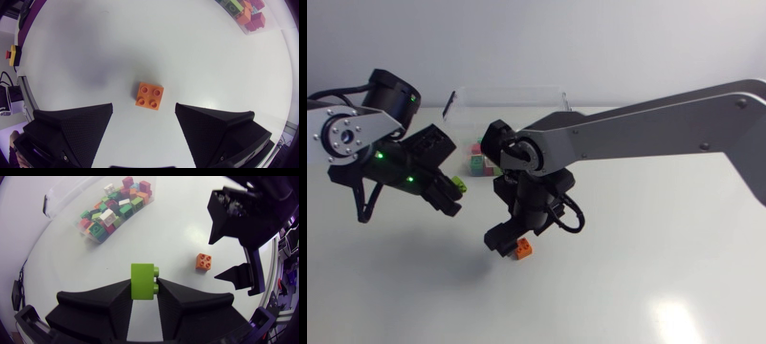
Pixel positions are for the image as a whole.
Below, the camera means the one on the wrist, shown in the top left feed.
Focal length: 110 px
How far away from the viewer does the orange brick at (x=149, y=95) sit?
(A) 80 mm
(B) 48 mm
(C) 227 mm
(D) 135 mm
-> D
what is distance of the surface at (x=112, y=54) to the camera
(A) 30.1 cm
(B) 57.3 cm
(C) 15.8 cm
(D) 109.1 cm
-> C
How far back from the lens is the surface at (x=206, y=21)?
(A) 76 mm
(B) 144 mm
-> B
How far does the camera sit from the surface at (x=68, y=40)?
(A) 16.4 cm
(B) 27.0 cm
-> A
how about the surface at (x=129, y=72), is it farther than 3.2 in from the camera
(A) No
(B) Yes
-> B
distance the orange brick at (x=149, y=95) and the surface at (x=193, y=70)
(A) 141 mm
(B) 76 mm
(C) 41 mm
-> B
